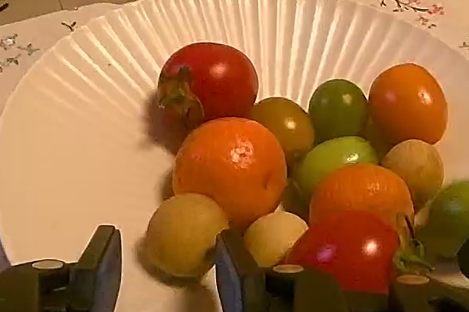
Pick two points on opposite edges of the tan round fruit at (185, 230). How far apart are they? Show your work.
True span ≈ 3.1 cm
Edges: (165, 281), (200, 194)
Apparent span = √((200 - 165)² + (281 - 194)²) = 94 px
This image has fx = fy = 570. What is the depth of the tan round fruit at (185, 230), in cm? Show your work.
Depth = focal length · true span / apparent span = 570 · 3.1 / 94 = 18.8 cm
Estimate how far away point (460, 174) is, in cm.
20.8
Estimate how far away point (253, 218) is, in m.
0.19
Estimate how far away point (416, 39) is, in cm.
25.1
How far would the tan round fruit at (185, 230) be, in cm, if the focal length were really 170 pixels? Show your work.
Depth = focal length · true span / apparent span = 170 · 3.1 / 94 = 5.6 cm
